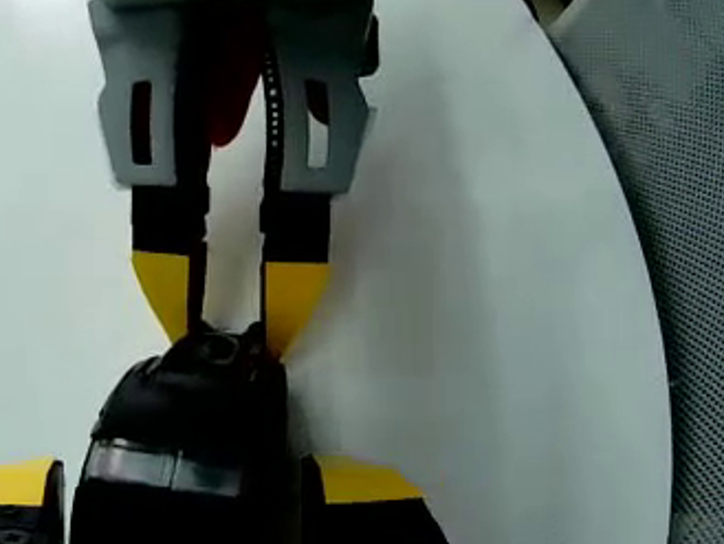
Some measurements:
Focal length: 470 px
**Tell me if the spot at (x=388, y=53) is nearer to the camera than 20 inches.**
Yes.

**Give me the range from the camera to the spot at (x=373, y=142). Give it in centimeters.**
22.7 centimeters.

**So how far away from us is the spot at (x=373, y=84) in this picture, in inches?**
9.7 inches.

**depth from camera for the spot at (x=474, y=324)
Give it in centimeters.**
19.0 centimeters.

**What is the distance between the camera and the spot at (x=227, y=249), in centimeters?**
19.1 centimeters.

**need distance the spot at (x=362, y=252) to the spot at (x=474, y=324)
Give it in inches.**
2.2 inches.

